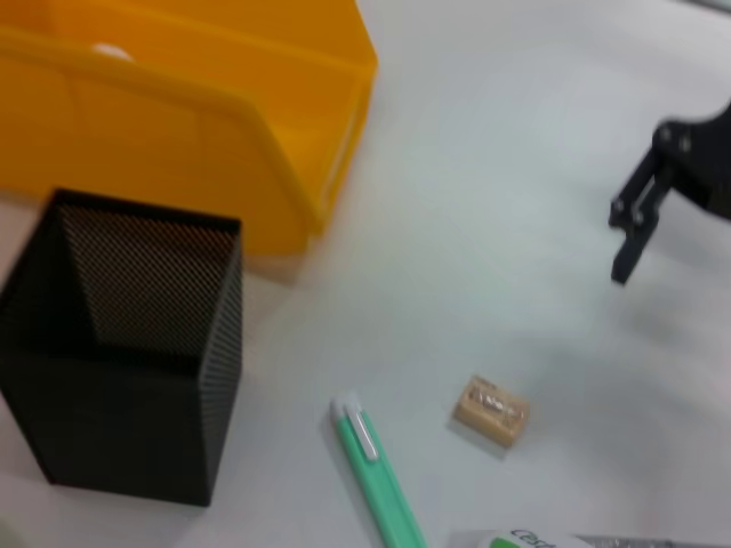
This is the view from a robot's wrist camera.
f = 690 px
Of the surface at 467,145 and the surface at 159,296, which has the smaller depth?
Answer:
surface at 159,296
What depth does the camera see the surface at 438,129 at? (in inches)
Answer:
19.6
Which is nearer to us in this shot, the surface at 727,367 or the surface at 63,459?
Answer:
surface at 63,459
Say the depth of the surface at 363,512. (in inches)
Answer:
12.4
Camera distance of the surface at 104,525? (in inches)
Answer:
11.7
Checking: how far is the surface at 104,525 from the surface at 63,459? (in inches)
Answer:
1.4
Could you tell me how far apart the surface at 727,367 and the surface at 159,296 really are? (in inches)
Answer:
12.3
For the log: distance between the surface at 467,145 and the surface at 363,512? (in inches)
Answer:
10.8
